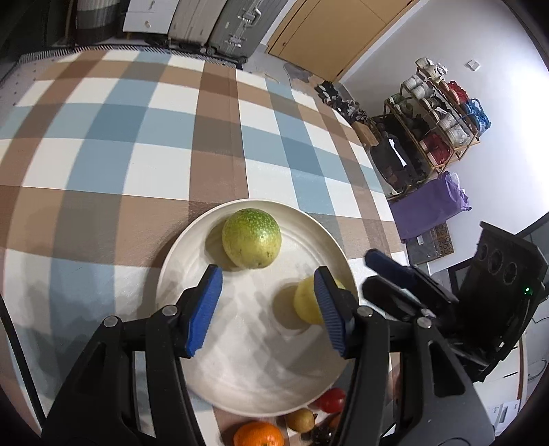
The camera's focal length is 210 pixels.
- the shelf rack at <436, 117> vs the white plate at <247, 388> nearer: white plate
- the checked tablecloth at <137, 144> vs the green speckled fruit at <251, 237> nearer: green speckled fruit
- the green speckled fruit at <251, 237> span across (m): 0.047
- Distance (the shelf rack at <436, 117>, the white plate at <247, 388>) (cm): 157.7
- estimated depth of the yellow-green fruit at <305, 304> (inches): 6.5
